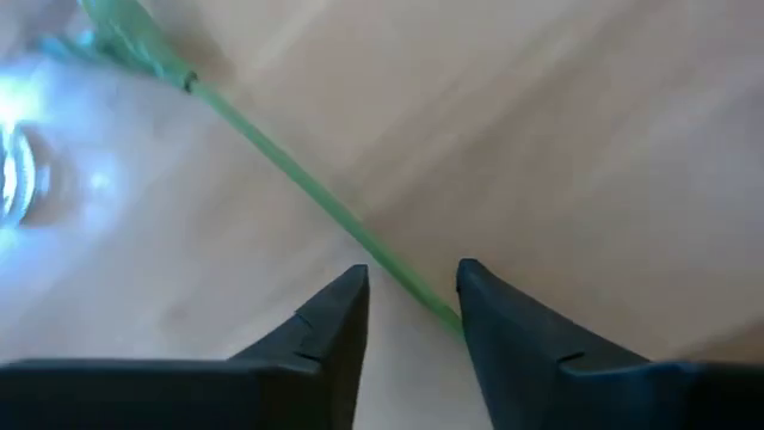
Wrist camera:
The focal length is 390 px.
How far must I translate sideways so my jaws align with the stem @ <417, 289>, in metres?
left 0.002 meters
